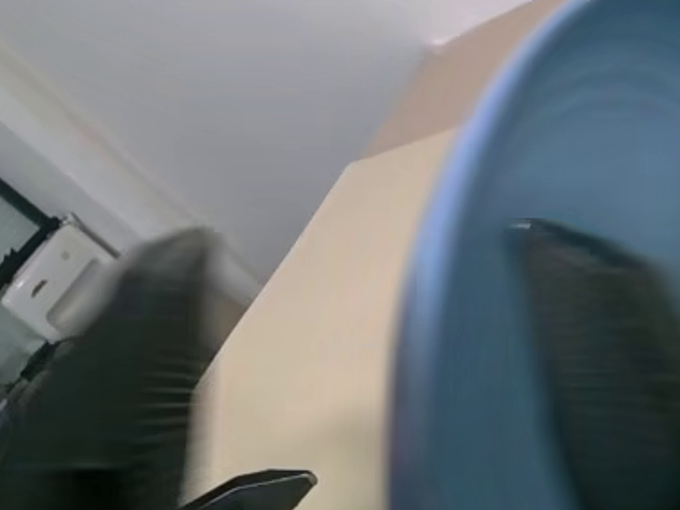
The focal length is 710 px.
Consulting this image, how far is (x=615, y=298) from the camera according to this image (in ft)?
0.26

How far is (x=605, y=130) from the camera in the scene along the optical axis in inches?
5.47

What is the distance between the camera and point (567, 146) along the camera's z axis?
0.13m

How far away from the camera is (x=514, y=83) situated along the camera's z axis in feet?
0.36

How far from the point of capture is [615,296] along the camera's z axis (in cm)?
7.8

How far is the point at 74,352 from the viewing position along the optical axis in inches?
2.87

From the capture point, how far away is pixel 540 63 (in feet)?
0.39

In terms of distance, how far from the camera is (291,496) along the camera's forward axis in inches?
11.59

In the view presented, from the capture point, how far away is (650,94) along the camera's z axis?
0.15 metres

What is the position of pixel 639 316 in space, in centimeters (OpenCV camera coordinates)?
(3.1, 0.6, 7.6)

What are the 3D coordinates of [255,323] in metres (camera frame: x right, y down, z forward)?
(-0.081, 0.065, 0.684)
